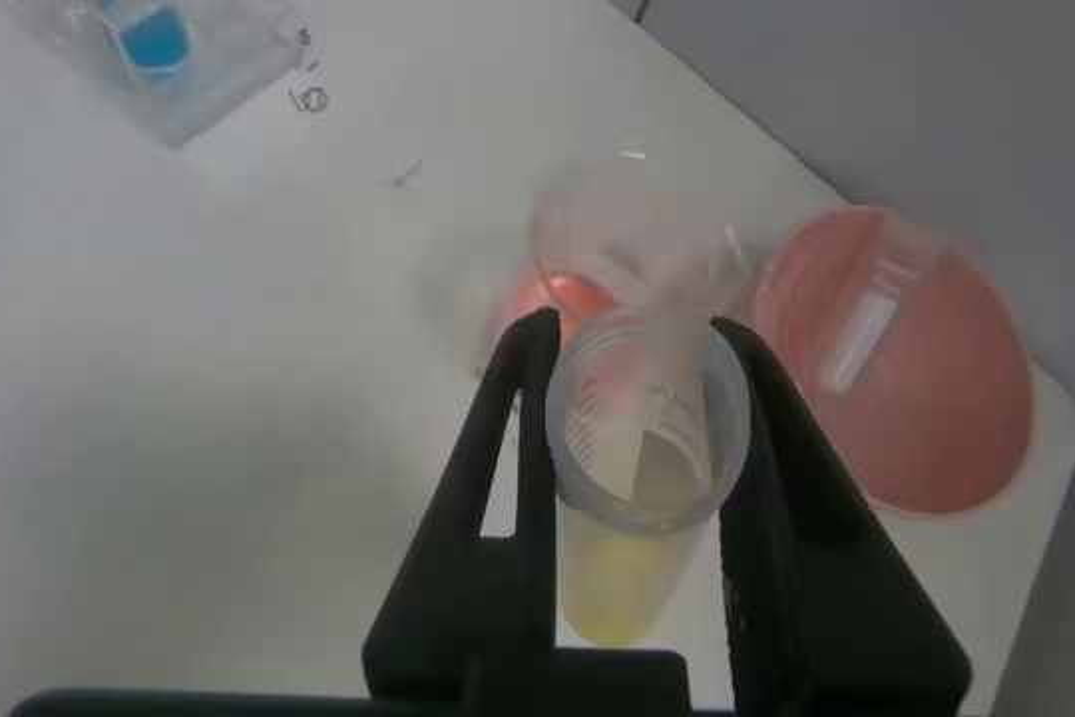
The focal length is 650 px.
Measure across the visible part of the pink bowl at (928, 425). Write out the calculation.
True size ≈ 14.7 cm
Edges: (815, 219), (998, 494)
Size in the image = √((998 − 815)² + (494 − 219)²) = 330 px
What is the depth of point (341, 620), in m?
0.262
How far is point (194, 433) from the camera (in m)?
0.269
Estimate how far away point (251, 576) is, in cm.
25.8
